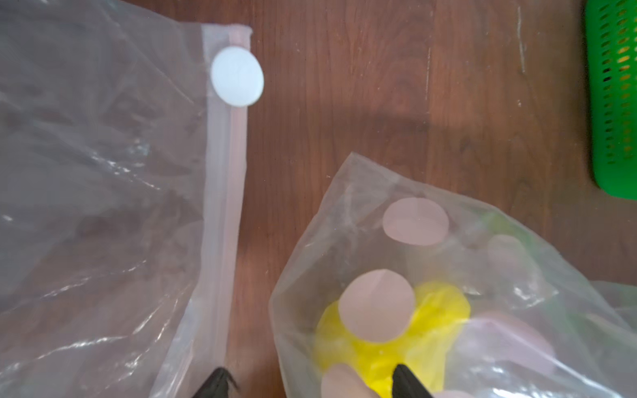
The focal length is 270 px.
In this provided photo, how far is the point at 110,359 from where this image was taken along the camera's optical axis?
0.435 feet

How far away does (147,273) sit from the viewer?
0.140 meters

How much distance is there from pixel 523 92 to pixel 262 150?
0.772 ft

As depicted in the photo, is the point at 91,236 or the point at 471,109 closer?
the point at 91,236

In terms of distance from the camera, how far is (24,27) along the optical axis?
12.6 centimetres

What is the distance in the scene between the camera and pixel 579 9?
0.275 metres

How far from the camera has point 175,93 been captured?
148mm

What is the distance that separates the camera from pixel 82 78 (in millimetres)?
133

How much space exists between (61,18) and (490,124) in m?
0.282

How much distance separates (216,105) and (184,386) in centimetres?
14.9

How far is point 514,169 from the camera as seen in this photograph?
0.799 feet

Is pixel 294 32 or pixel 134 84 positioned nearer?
pixel 134 84

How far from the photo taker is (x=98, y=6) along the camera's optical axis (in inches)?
5.40

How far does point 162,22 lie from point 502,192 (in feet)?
0.880

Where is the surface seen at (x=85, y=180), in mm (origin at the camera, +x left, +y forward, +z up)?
(114, 131, 8)

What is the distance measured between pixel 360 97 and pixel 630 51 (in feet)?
0.801

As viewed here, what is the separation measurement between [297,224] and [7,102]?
14.6 centimetres

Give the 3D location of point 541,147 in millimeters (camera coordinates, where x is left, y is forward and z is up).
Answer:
(-203, 256, 43)

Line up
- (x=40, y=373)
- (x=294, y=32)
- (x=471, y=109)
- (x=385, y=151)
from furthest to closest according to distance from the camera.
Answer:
(x=471, y=109) → (x=385, y=151) → (x=294, y=32) → (x=40, y=373)

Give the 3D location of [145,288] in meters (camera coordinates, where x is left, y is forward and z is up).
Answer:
(0.092, 0.140, -0.044)

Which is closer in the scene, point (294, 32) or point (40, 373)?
point (40, 373)

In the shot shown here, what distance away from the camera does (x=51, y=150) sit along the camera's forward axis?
12.7 cm

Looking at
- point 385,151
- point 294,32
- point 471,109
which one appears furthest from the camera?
point 471,109
